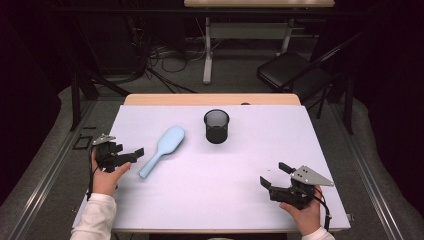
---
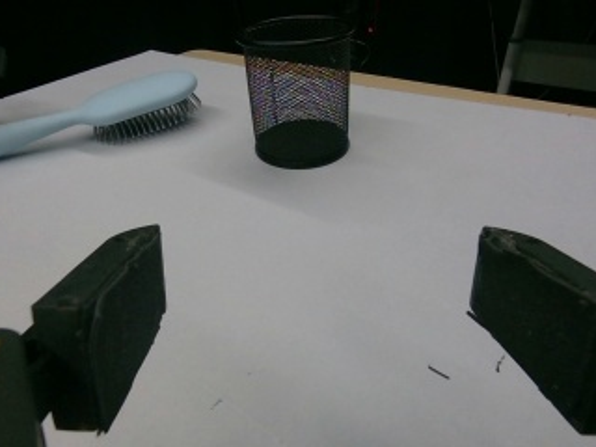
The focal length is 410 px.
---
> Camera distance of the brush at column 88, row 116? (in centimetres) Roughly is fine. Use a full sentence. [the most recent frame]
In camera coordinates, the brush at column 88, row 116 has a depth of 37cm.
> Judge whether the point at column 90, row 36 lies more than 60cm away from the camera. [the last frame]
yes
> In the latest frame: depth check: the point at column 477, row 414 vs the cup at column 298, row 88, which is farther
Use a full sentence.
Ranking the point at column 477, row 414 and the cup at column 298, row 88 by depth, the farther comes out as the cup at column 298, row 88.
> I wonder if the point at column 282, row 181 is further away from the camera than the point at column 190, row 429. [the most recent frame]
yes
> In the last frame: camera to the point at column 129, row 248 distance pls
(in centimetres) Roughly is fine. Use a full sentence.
The distance between the lens and the point at column 129, row 248 is 8cm.
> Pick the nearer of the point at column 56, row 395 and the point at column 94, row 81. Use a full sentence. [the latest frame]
Out of the point at column 56, row 395 and the point at column 94, row 81, closest to the camera is the point at column 56, row 395.
